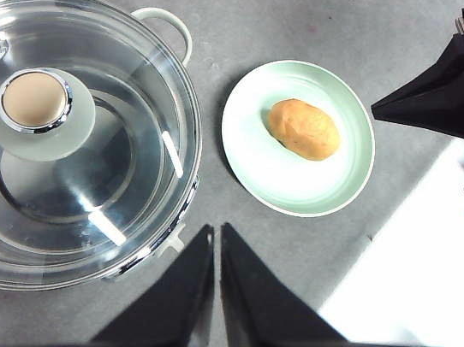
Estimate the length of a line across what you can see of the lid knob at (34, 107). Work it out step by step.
Real size ≈ 4.3 cm
Opposite edges: (34, 70), (34, 132)
Size in pixels = 132 - 70 = 62 px
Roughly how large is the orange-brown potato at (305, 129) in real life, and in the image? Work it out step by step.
Real size ≈ 9.3 cm
Opposite edges: (270, 110), (338, 147)
Size in pixels = √((338 - 270)² + (147 - 110)²) = 77 px
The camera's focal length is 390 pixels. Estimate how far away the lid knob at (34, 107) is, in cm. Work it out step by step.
Distance = focal length · real size / size in pixels = 390 · 4.3 / 62 = 27.0 cm
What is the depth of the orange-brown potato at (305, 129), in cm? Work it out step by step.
Distance = focal length · real size / size in pixels = 390 · 9.3 / 77 = 47.1 cm
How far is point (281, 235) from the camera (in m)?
0.471
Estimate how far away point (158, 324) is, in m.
0.073
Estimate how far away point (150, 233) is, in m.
0.310
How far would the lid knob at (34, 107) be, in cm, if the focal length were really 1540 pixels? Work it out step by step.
Distance = focal length · real size / size in pixels = 1540 · 4.3 / 62 = 106.8 cm
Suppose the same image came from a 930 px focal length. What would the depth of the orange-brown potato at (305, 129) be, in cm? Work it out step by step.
Distance = focal length · real size / size in pixels = 930 · 9.3 / 77 = 112.3 cm
